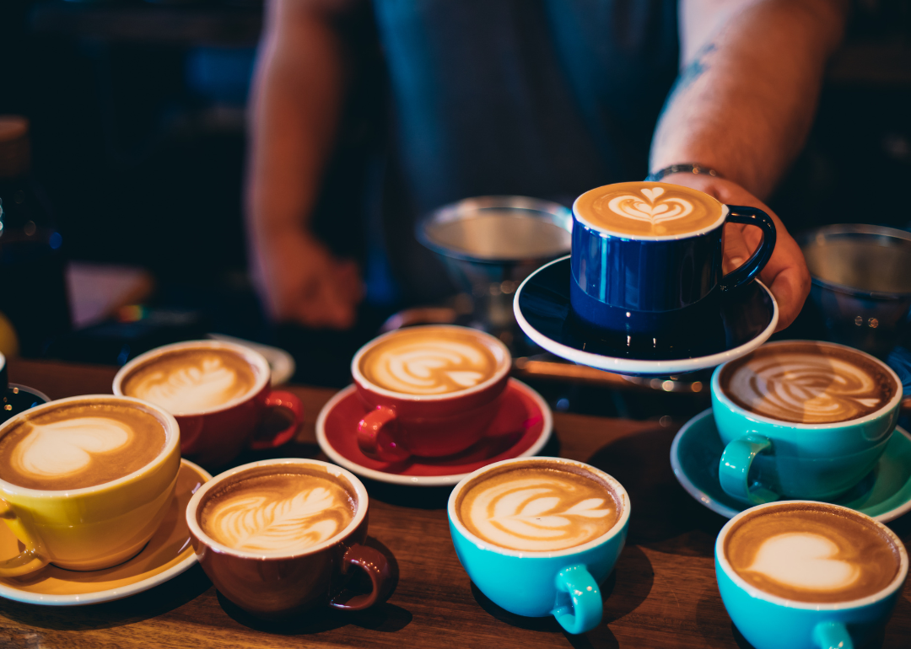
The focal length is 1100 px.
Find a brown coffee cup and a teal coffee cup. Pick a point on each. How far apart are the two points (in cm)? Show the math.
Brown coffee cup: pixel (291, 565), depth ≈ 57.1 cm
Teal coffee cup: pixel (803, 421), depth ≈ 64.9 cm
Gap in the image plane ≈ 29.8 cm
Depth gap = 64.9 - 57.1 = 7.8 cm
Total distance = sqrt(gap in the image plane^2 + depth gap^2) = sqrt(29.8^2 + 7.8^2) = 30.8 cm
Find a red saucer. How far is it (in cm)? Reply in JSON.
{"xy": [494, 446], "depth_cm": 74.3}
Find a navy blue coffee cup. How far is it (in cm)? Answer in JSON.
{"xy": [657, 260], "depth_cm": 57.7}
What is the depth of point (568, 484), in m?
0.635
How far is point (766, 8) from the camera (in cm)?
94.3
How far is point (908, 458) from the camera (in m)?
0.690
